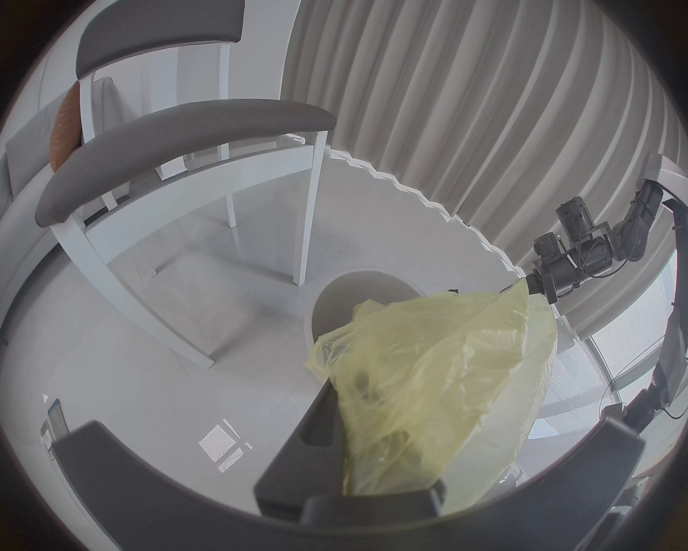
Query: how far away is the surface at 476,146 from the camera in this shot
a) 521 millimeters b) 831 millimeters
Result: b) 831 millimeters
Query: What's the spatial distance between the surface at 476,146 and the surface at 248,319?
a) 14603 millimeters b) 6751 millimeters c) 3121 millimeters d) 1443 millimeters
Result: d) 1443 millimeters
Query: Can you tell how far the surface at 248,319 is from the camera?
a) 1889 millimeters b) 457 millimeters c) 930 millimeters d) 225 millimeters
Result: b) 457 millimeters
Query: Please determine whether the surface at 288,210 is closer to the camera than the surface at 192,328.
a) No b) Yes
Result: a) No
Query: Can you tell how much farther the camera is from the surface at 475,131 than from the surface at 201,140?
a) 418 millimeters b) 666 millimeters
Result: b) 666 millimeters
Query: What's the camera's distance to the surface at 228,129?
a) 74 millimeters b) 125 millimeters
Result: b) 125 millimeters
